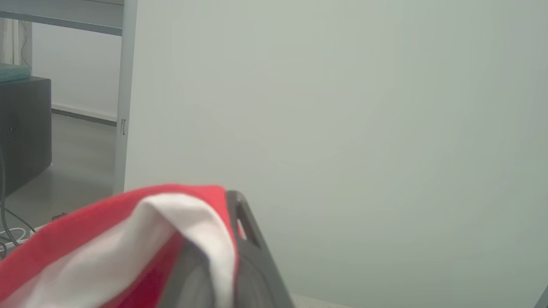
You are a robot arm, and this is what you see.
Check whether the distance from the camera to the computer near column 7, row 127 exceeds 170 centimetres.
no
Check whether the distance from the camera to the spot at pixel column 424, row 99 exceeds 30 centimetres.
yes
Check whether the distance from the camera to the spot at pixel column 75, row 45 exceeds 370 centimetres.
no
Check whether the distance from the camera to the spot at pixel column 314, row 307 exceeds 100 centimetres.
no
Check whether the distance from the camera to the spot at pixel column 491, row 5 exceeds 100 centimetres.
no
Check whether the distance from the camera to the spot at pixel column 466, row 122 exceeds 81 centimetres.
no
